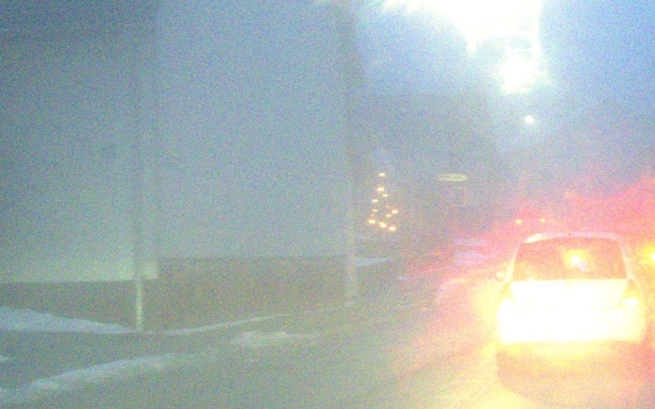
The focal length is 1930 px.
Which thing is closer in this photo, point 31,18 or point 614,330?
point 614,330

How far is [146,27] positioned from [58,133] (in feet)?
7.14

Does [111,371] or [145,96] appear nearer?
[111,371]

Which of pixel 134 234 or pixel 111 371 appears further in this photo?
pixel 134 234

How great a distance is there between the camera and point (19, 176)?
1136 inches

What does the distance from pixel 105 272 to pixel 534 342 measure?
34.8 feet

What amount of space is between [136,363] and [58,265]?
26.6 ft

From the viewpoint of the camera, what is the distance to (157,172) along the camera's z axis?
28.1 m

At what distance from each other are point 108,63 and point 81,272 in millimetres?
3080

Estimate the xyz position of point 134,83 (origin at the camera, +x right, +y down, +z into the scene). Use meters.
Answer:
(-2.80, -1.74, 28.20)

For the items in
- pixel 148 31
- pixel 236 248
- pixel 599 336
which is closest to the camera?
pixel 599 336

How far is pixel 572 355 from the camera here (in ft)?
62.5

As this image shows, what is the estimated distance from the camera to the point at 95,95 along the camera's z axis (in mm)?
28441

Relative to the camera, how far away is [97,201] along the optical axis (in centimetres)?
2836

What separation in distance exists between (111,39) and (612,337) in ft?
38.5

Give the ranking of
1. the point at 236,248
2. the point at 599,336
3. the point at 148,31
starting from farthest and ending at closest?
the point at 236,248, the point at 148,31, the point at 599,336

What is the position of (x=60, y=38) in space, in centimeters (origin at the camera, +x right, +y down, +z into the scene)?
(-392, -242, 2851)

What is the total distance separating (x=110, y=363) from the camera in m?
20.3

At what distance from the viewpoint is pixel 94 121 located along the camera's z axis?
93.4ft

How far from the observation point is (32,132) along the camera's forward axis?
28.7 m

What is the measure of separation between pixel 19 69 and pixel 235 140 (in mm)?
3551

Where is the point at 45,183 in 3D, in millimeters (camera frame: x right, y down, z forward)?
(-4161, -309, 28703)

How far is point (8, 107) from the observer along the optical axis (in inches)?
1141
